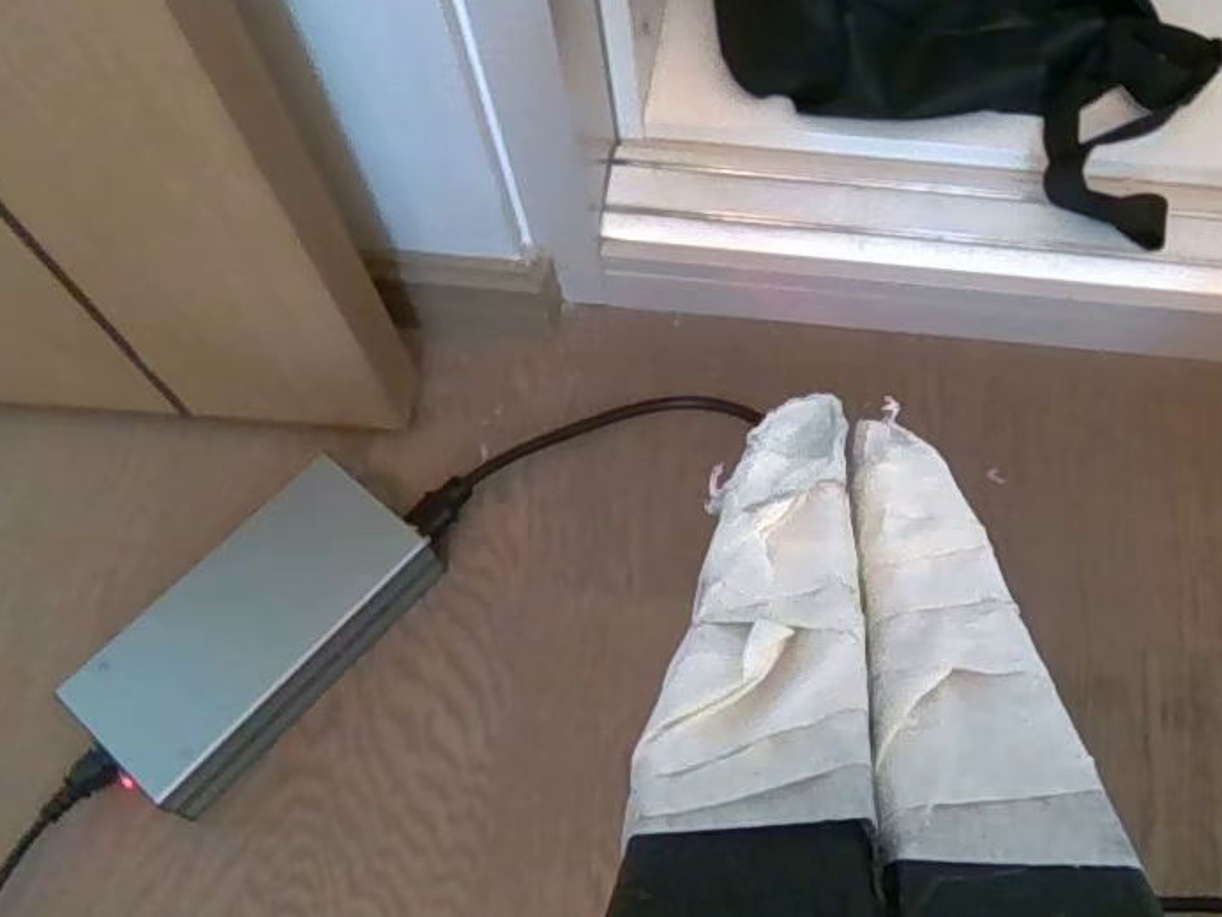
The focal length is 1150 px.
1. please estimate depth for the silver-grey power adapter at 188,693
~69.0 cm
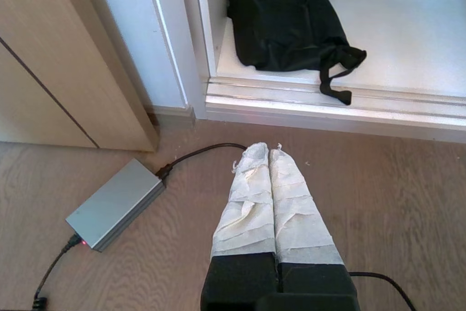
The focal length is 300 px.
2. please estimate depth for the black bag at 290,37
~81.0 cm
